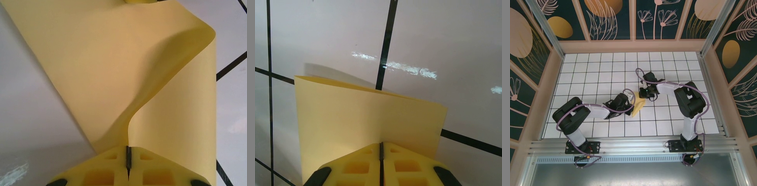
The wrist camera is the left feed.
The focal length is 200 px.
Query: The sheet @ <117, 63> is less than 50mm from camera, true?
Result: no
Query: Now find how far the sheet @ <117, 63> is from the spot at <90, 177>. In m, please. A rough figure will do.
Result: 0.06m
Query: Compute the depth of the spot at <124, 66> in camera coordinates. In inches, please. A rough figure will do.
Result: 4in
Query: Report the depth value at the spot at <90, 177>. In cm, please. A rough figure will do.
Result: 7cm
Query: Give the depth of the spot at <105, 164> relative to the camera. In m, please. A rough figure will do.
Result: 0.07m
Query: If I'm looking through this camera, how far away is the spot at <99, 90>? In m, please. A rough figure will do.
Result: 0.10m
